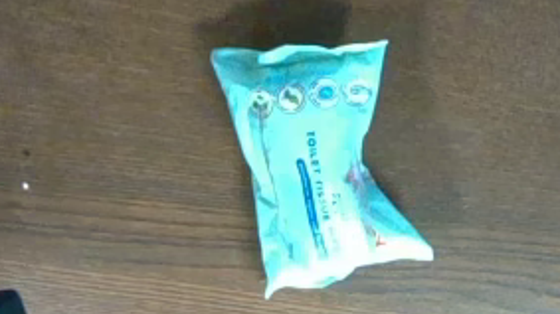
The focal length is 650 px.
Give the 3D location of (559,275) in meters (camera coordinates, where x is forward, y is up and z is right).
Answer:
(0.337, -0.064, 0.150)

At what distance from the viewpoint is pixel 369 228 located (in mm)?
297

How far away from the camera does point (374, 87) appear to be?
295mm

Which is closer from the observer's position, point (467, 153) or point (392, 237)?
point (392, 237)

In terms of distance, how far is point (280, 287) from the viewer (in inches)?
12.62

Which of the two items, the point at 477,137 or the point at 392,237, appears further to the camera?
the point at 477,137

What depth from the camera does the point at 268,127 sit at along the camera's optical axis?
294mm

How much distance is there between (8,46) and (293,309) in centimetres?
19.1

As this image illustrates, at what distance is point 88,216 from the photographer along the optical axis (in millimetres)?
332

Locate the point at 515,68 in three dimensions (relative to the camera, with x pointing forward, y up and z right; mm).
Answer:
(322, 46, 123)

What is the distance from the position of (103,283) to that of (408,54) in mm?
191

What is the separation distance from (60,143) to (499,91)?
22.2 centimetres

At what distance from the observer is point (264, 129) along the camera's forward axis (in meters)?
0.29

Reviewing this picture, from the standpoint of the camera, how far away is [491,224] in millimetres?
333

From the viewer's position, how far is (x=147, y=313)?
0.34 meters

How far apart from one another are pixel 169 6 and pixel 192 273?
13.4cm

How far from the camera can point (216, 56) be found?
12.09 inches

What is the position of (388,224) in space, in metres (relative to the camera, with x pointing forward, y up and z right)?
(0.301, -0.031, 0.051)

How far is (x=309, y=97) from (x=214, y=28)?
6.6 cm

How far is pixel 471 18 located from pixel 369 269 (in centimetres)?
14.0
